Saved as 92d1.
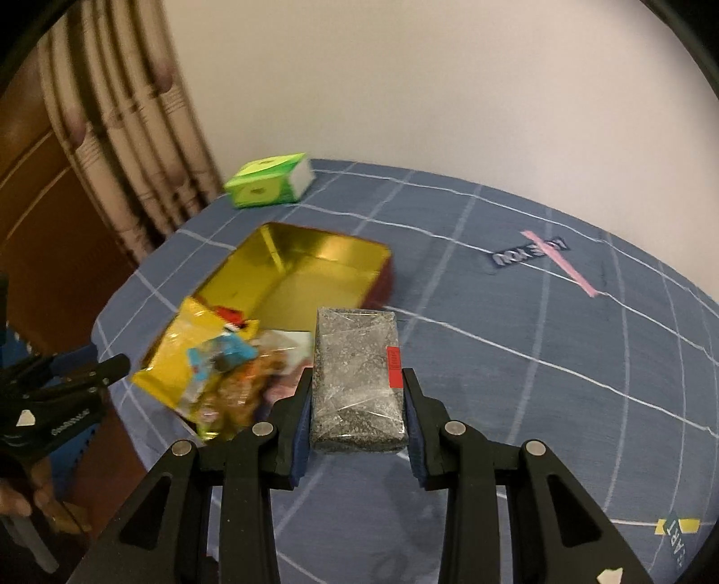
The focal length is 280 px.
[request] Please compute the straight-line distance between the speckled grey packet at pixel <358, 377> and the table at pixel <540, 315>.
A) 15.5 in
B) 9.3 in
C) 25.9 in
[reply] B)
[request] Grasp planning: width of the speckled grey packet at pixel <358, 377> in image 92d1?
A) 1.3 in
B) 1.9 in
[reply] A)
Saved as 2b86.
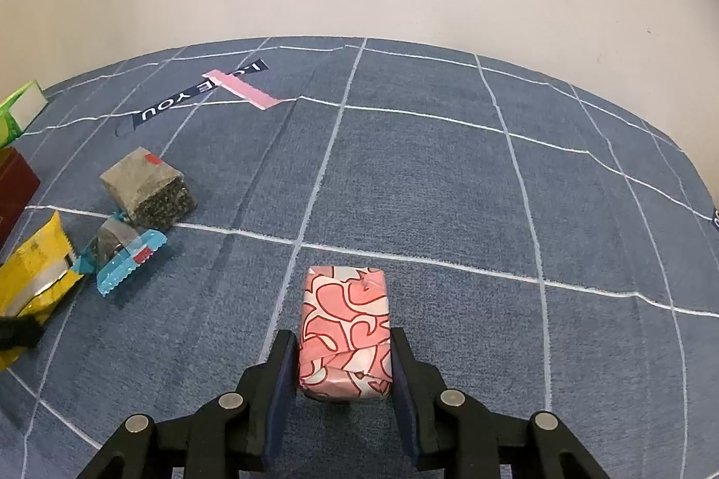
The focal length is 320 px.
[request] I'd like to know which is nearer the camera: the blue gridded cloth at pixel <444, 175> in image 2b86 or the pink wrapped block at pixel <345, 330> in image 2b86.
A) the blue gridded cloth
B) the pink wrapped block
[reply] B)
